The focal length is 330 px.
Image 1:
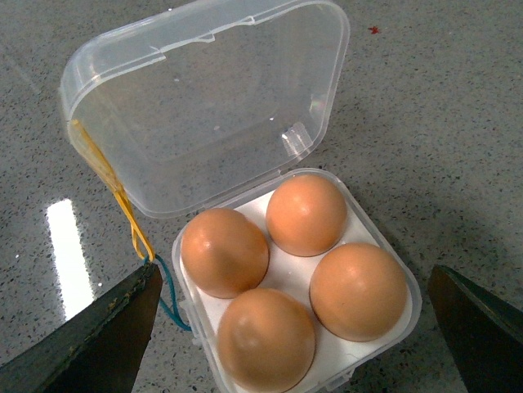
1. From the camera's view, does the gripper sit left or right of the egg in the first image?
Left
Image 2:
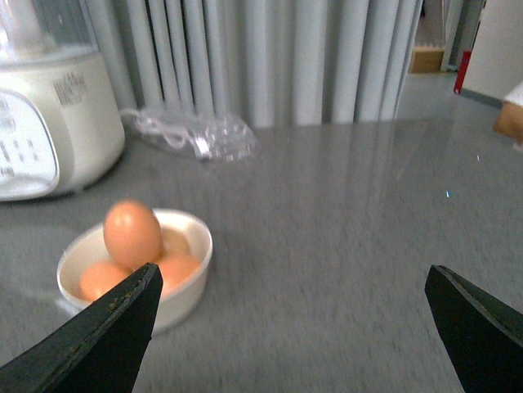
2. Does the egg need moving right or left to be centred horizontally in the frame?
Right
